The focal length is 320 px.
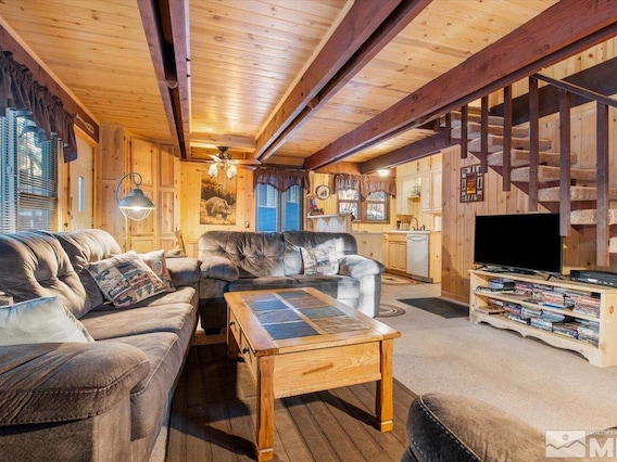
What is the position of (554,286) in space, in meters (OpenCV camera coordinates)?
(2.17, 0.49, 2.83)

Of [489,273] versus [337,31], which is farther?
[489,273]

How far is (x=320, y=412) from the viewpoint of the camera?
180 centimetres

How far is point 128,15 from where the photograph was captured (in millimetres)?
2132

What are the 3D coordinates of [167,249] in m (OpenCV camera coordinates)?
(-2.27, 0.31, 5.25)

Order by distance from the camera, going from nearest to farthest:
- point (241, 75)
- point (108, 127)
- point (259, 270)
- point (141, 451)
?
point (141, 451) < point (241, 75) < point (259, 270) < point (108, 127)

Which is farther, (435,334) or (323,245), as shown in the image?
(323,245)

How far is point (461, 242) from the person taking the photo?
4.52 m

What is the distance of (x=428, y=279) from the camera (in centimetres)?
618

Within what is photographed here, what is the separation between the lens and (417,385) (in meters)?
2.12

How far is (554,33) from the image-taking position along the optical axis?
6.30 ft

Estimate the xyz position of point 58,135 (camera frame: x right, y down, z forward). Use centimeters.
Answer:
(-222, -85, 289)

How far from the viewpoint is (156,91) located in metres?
3.38

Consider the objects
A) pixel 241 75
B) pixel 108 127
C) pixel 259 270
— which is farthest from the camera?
pixel 108 127

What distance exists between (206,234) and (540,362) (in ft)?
11.1

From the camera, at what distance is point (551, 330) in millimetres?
2824

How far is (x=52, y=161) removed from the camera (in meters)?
3.12

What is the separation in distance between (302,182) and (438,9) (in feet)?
16.0

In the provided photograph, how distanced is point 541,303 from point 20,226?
4504mm

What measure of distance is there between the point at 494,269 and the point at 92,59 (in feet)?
14.4

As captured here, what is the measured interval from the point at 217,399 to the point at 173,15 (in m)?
2.13

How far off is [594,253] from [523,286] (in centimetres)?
72

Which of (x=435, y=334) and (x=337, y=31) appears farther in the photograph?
(x=435, y=334)
